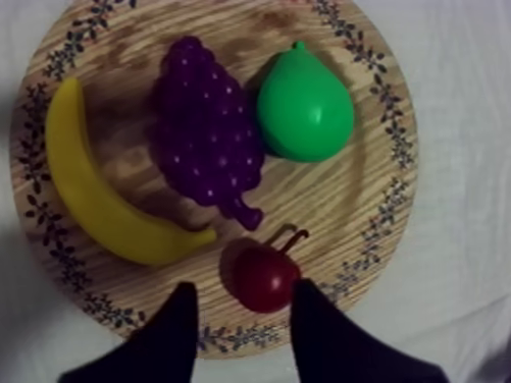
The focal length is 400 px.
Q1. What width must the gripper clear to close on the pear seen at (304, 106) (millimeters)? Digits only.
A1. 71

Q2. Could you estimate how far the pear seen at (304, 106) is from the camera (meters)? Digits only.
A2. 0.245

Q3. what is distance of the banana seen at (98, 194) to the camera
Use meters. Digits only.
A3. 0.251

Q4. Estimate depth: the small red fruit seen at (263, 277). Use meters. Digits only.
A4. 0.271

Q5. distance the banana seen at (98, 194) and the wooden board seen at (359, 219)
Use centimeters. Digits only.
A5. 20.2

